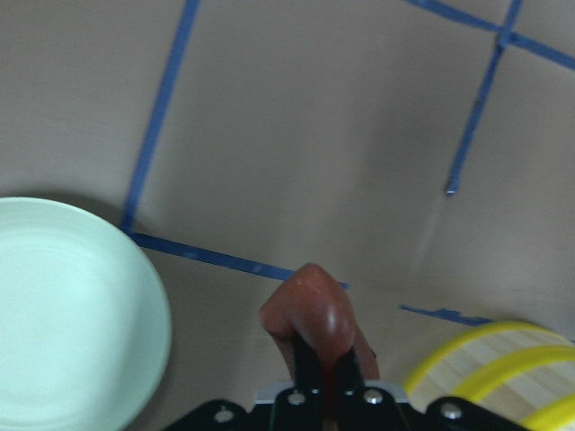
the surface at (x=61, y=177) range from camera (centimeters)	30.4
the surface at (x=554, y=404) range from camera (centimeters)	26.8
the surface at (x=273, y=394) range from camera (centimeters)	12.0
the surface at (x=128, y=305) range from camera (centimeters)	31.7
